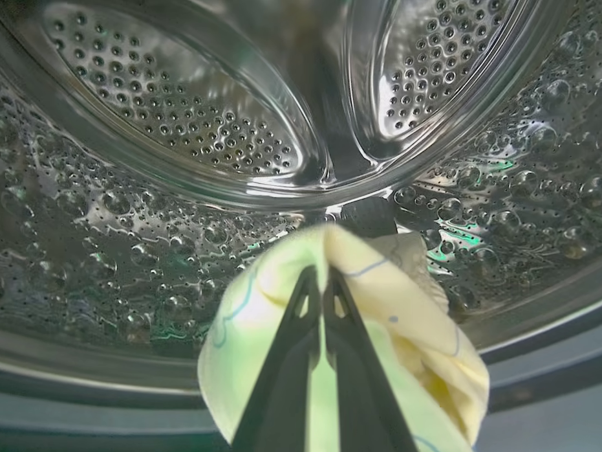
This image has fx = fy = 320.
[request] Measured from the camera, is the spot at (x=599, y=373) farther than the spot at (x=513, y=333)?
a) No
b) Yes
[reply] a
[request] Please give distance of the spot at (x=433, y=152) from the spot at (x=513, y=333).
a) 22 centimeters
b) 46 centimeters
[reply] a
[request] When you look at this picture and think about how far things are from the camera, which would you say is nearer, the spot at (x=566, y=392) or the spot at (x=502, y=385)?
a) the spot at (x=566, y=392)
b) the spot at (x=502, y=385)
[reply] a
[request] how far is the spot at (x=529, y=341) from the spot at (x=599, y=373) in real life
Round it.
[reply] 3 centimeters.
[request] Range to the spot at (x=433, y=152)?
a) 55 centimeters
b) 32 centimeters
c) 19 centimeters
[reply] b
[request] What's the camera depth reading for the spot at (x=529, y=341)?
a) 14 centimeters
b) 8 centimeters
[reply] a
[request] how far the spot at (x=566, y=392) from the spot at (x=502, y=385)
a) 3 centimeters
b) 5 centimeters
c) 1 centimeter
[reply] a
[request] Report the depth value at the spot at (x=549, y=397).
a) 3 centimeters
b) 8 centimeters
c) 13 centimeters
d) 5 centimeters
[reply] c
